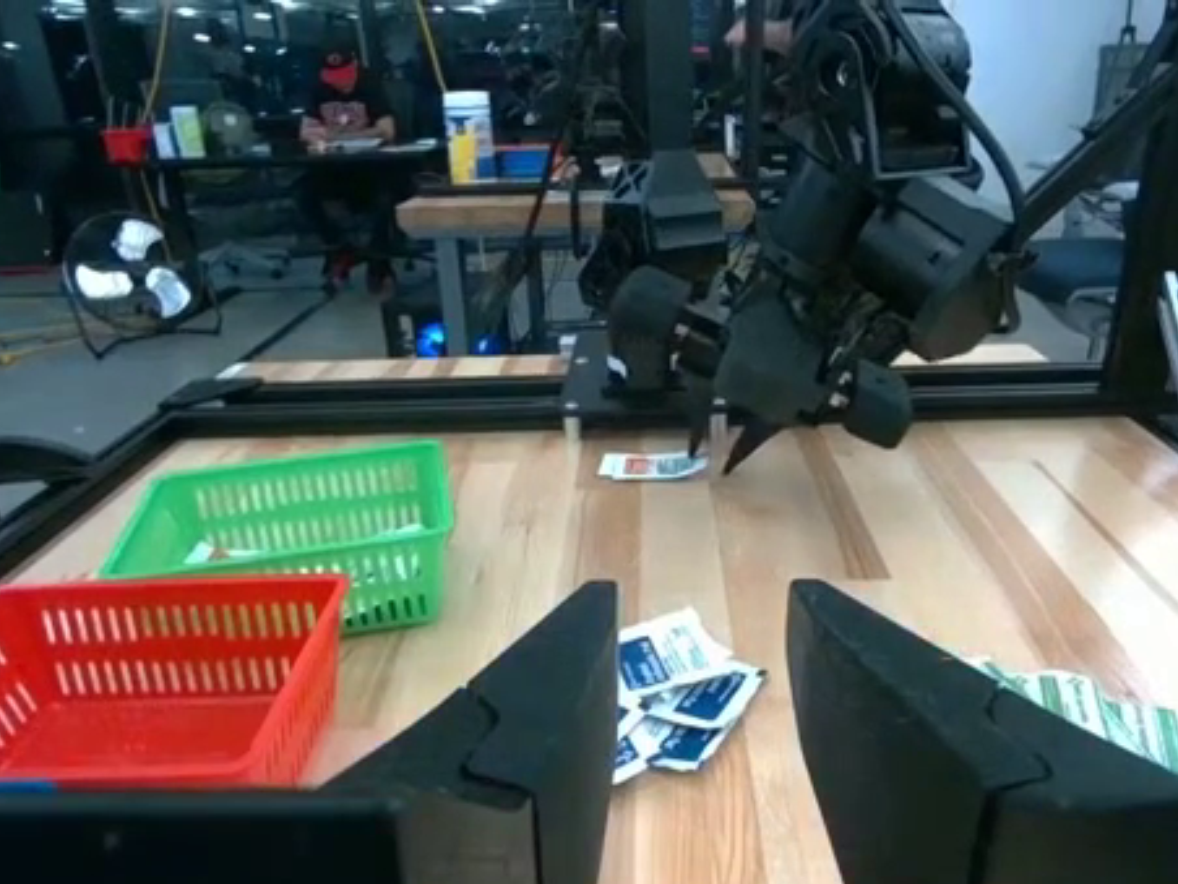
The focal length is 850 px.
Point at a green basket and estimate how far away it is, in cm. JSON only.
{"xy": [332, 512], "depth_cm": 48.1}
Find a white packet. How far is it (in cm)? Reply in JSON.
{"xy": [673, 655], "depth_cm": 37.7}
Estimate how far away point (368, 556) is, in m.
0.396
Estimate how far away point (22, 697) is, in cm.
35.3
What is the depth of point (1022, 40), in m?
3.503
